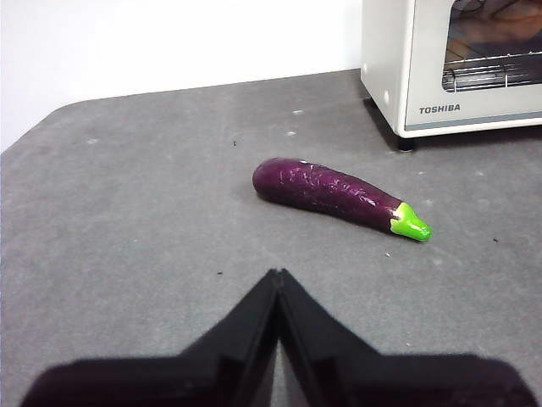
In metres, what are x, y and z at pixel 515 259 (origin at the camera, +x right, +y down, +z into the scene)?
(0.175, 0.041, 0.284)

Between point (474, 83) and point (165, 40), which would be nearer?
point (474, 83)

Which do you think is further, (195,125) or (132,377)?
(195,125)

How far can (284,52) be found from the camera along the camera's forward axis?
71.9cm

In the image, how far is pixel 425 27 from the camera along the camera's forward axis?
346mm

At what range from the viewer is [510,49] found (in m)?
0.361

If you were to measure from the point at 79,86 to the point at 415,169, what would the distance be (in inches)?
25.14

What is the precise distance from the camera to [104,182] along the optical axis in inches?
17.84

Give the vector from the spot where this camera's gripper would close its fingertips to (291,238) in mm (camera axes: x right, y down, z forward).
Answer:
(11, 0, 209)

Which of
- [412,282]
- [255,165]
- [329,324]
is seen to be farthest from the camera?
[255,165]

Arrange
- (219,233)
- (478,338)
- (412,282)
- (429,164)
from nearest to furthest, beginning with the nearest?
(478,338), (412,282), (219,233), (429,164)

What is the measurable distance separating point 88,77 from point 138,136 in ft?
0.845

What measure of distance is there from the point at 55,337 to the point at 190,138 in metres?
0.327

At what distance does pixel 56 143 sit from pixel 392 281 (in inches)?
20.76

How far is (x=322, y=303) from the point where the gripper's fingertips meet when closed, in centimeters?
15.5

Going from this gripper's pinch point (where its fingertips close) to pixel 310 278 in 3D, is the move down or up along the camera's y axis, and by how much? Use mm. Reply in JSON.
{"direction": "down", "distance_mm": 27}

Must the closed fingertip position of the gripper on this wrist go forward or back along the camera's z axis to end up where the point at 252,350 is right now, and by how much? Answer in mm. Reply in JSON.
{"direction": "back", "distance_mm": 43}

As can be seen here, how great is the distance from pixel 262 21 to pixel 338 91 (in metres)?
0.195

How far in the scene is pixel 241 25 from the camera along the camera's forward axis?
2.258ft

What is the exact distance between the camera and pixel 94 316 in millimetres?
282

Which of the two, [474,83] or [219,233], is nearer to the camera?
[219,233]

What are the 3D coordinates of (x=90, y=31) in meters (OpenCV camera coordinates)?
(-0.328, -0.302, 0.678)

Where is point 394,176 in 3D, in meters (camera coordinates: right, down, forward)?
(0.120, -0.028, 0.396)

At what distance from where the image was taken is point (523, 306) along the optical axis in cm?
25.0

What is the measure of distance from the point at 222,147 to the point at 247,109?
0.132 metres

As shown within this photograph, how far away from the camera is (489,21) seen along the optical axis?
34.6 centimetres

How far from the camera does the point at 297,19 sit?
689 mm
